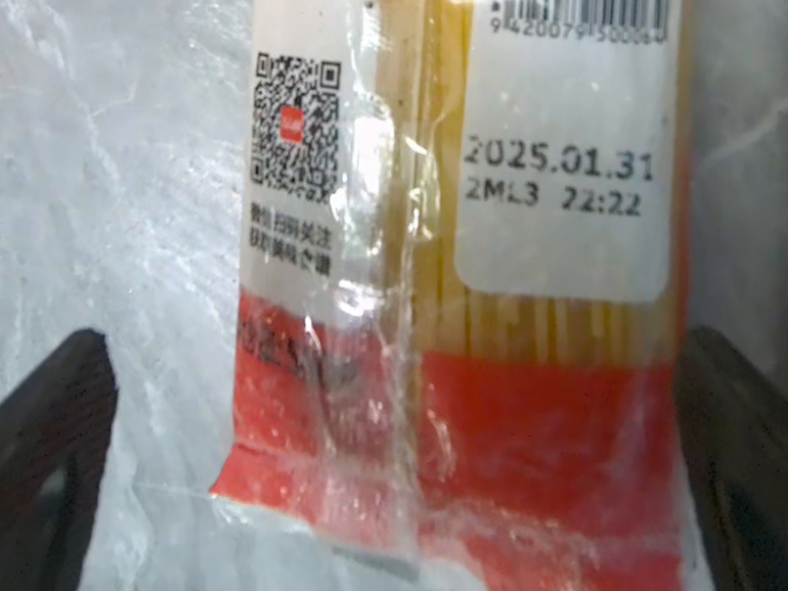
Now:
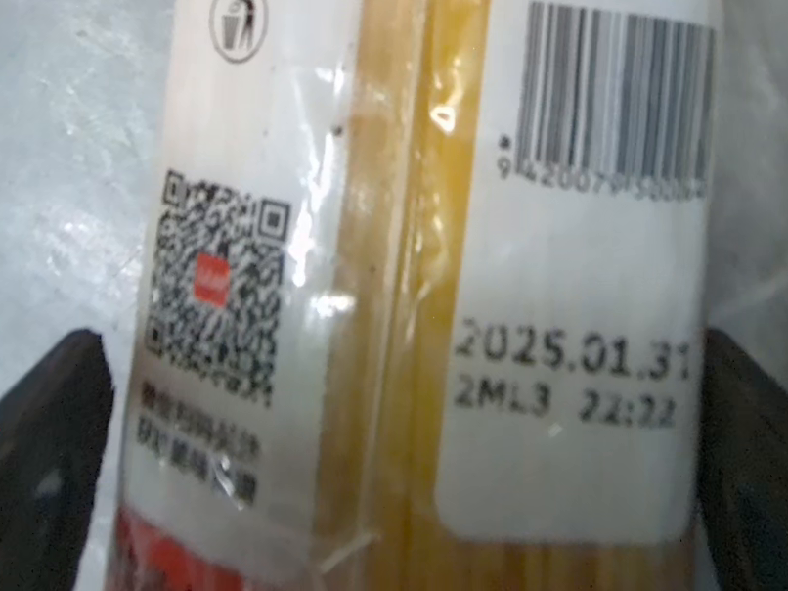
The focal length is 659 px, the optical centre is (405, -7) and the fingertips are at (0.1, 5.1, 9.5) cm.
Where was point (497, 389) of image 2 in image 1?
[497, 186]
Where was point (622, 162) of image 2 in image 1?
[586, 15]
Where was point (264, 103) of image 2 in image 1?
out of view
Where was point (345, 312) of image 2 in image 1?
[383, 133]
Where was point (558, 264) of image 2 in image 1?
[540, 94]
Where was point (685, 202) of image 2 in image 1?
[644, 45]
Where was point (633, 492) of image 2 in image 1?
[609, 261]
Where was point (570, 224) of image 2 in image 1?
[548, 63]
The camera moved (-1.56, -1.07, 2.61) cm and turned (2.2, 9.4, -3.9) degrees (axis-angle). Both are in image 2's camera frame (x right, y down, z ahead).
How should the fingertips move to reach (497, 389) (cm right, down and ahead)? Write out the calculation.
Match in image 1: (497, 186)
Lens distortion: small
Corrected for the turn = (497, 186) rotated by (-2.2, -9.4, 3.9) degrees = (375, 214)
Shift in y = 214 - 389 = -175 px
Pixels from centre = 214 - (-7) = 221 px
Depth = (focal length · move down - pixels from centre · move ahead) / shift = (659 · (-1.07) - 221 · 2.61) / (-175) = (-705.13 - 576.81) / (-175) = -1281.94 / (-175) = 7.3 cm
Right of the camera ≈ 1.0 cm
Down from the camera ≈ 4.1 cm
Offset = (right, down, depth) - fingertips = (1.0, 4.1, 7.3) - (0.1, 5.1, 9.5) = (0.9, -1.0, -2.2) cm
Between the fingers? no
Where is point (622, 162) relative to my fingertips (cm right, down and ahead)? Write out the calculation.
Match in image 1: (586, 15)
Lens distortion: small
Corrected for the turn = (586, 15) rotated by (-2.2, -9.4, 3.9) degrees = (471, 48)
Shift in x = 471 - 622 = -151 px
Pixels from centre = 471 - 405 = 66 px
Depth = (focal length · move right - pixels from centre · move ahead) / shift = (659 · (-1.56) - 66 · 2.61) / (-151) = (-1028.04 - 172.26) / (-151) = -1200.3 / (-151) = 7.9 cm
Right of the camera = (x - centre x) · depth / focal length = (622 - 405) · 7.9 / 659 = 2.6 cm
Down from the camera = (y - centre y) · depth / focal length = (162 - (-7)) · 7.9 / 659 = 2.0 cm
Offset = (right, down, depth) - fingertips = (2.6, 2.0, 7.9) - (0.1, 5.1, 9.5) = (2.5, -3.1, -1.6) cm
Between the fingers? no
